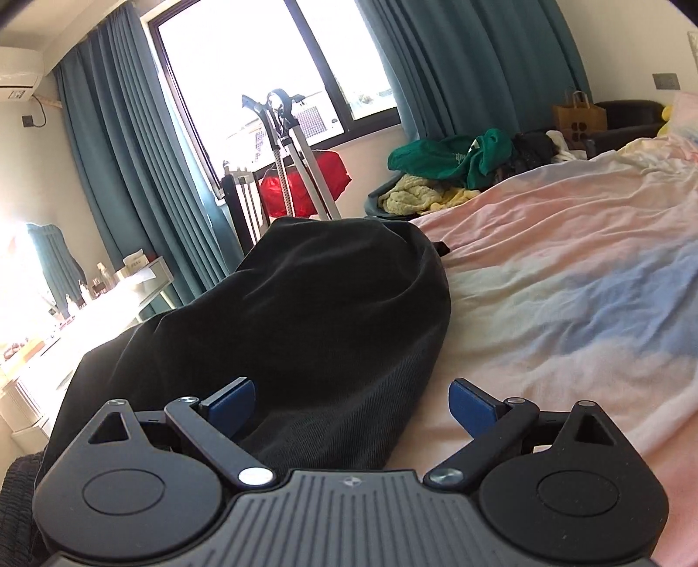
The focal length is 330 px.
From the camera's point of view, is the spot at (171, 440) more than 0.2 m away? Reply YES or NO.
NO
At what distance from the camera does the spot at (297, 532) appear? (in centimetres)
Approximately 4.4 cm
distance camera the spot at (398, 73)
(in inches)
Approximately 54.5 in
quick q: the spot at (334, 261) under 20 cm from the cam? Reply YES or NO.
NO
